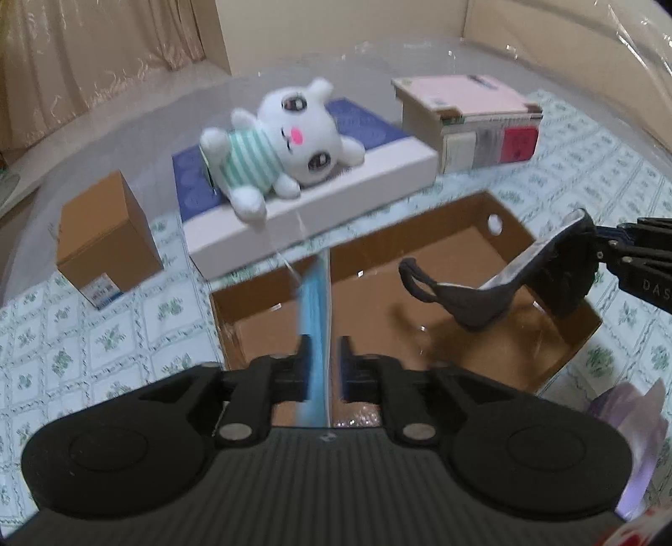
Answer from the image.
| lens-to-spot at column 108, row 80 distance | 1.175 m |
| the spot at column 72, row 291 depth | 0.377 m |
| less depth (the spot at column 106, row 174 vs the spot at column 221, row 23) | The spot at column 106, row 174 |
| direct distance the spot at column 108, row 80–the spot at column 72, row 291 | 1.548 m |
